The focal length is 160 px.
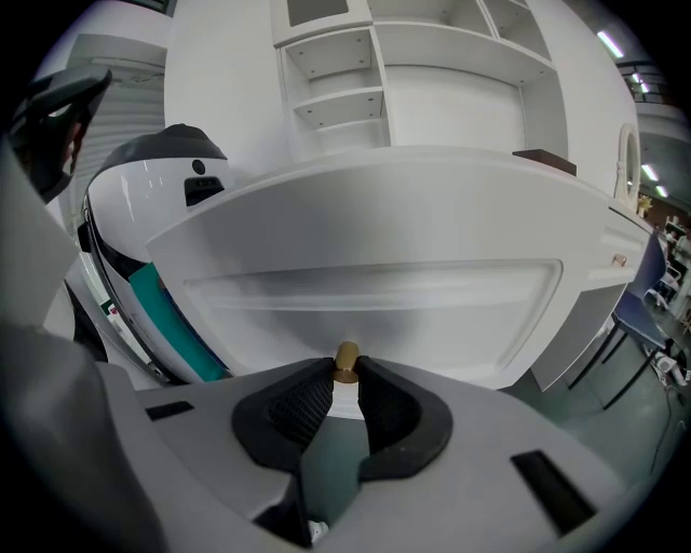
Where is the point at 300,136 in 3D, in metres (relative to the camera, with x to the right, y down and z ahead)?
(-0.135, -0.411, 0.381)

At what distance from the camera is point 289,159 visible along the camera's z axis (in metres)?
0.59

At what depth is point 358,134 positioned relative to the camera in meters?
0.51

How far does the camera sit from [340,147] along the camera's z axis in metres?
0.55

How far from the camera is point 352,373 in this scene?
96mm

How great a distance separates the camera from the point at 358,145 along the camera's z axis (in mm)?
534

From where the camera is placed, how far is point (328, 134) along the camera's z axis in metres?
0.52

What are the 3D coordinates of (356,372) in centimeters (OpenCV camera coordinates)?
(0.6, 6.1, 9.6)

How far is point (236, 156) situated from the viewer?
1.937 ft

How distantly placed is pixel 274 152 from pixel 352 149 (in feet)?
1.12

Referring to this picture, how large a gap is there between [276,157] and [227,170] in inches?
9.01

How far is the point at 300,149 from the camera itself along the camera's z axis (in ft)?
1.28

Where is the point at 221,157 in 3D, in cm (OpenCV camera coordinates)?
(-45.8, -44.0, 42.9)

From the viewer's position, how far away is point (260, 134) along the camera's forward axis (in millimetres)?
536
